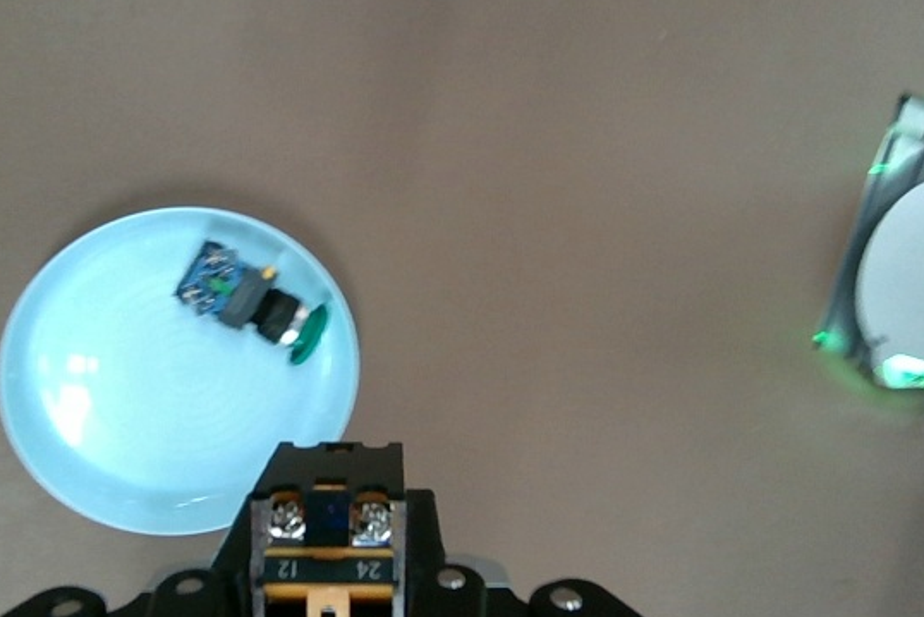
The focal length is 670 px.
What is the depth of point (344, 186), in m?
0.376
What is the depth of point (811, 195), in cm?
47.4
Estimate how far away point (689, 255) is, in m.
0.453
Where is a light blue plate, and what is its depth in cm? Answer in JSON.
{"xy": [148, 411], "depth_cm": 36.8}
